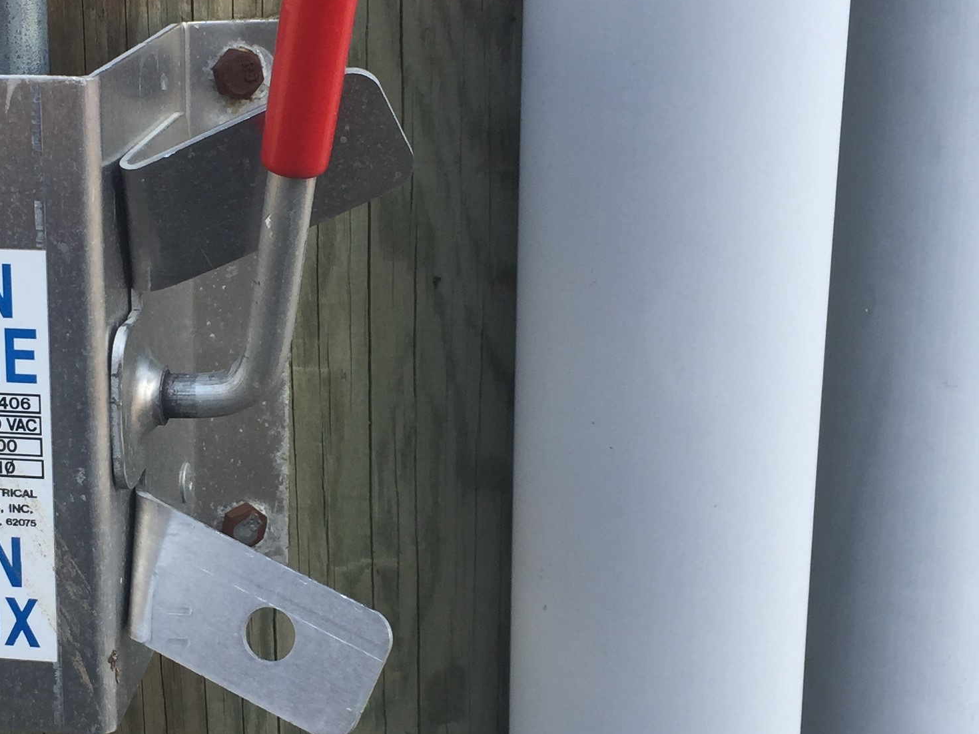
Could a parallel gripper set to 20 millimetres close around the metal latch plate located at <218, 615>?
No.
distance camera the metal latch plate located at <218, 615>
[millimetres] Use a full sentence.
In camera coordinates, the metal latch plate located at <218, 615> has a depth of 543 millimetres.
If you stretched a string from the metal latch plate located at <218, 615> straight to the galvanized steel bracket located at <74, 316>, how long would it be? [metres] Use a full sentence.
Taking depth into account, the metal latch plate located at <218, 615> and the galvanized steel bracket located at <74, 316> are 0.085 metres apart.
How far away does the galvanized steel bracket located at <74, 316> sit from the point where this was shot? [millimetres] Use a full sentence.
The galvanized steel bracket located at <74, 316> appears at a camera distance of 526 millimetres.
